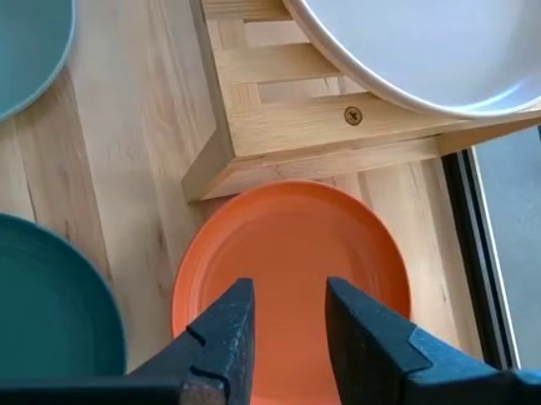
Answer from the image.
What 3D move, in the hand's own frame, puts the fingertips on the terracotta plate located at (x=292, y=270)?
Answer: 2.1 cm right; 9.6 cm down; 20.3 cm forward
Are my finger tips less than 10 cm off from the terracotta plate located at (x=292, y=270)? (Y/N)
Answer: N
